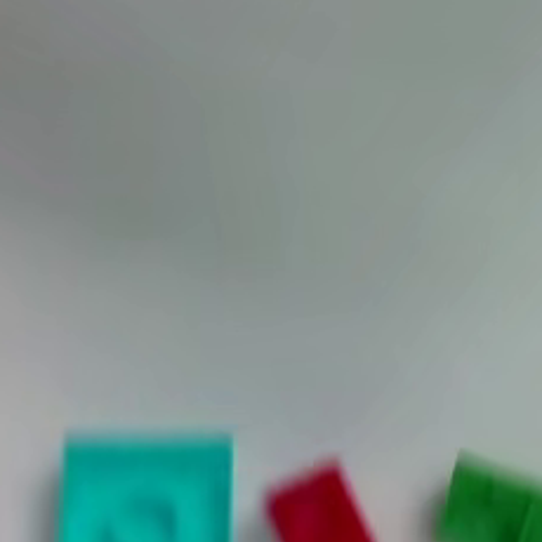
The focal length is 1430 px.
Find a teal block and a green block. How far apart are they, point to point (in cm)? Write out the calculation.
Teal block: pixel (144, 503), depth ≈ 26.5 cm
Green block: pixel (510, 519), depth ≈ 26.9 cm
Gap across the image ≈ 6.8 cm
Depth gap = 26.9 - 26.5 = 0.4 cm
Total distance = √(gap across the image² + depth gap²) = √(6.8² + 0.4²) = 6.8 cm
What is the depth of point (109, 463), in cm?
26.7
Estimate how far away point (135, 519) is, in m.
0.26
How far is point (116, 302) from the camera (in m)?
0.29
